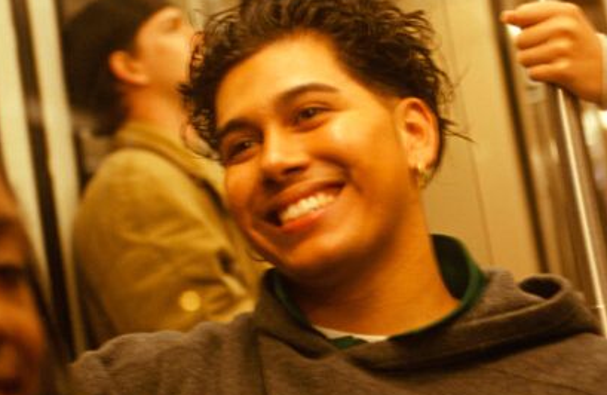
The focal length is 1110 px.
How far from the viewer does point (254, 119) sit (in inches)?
57.8

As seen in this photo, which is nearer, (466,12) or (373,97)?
(373,97)

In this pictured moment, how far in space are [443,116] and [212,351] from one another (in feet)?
1.79

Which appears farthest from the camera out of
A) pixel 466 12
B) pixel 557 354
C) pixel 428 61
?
pixel 466 12

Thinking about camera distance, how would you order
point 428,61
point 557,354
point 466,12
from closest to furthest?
point 557,354, point 428,61, point 466,12

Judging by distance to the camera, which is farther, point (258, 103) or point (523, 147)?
point (523, 147)

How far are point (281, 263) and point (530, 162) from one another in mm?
829

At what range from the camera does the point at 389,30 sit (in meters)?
1.63

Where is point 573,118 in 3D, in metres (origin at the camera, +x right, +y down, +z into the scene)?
(0.39, -0.11, 1.60)

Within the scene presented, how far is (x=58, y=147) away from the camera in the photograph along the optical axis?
2732mm

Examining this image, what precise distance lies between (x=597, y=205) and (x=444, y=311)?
1.07 ft

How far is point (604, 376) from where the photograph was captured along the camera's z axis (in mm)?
1348

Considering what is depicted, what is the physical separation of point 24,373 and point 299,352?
2.09 feet

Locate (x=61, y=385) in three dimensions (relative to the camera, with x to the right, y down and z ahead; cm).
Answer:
(-22, 17, 103)

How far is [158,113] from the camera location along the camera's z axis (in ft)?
9.13

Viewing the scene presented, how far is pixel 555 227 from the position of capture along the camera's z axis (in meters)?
2.01

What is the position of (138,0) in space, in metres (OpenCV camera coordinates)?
(-0.43, -0.51, 2.87)

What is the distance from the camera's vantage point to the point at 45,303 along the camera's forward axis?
1011 mm

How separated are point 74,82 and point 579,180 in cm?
154

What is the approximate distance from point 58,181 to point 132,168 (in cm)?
26

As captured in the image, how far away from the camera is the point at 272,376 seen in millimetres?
1386

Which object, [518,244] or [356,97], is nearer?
[356,97]

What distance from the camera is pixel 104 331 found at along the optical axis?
2.37m
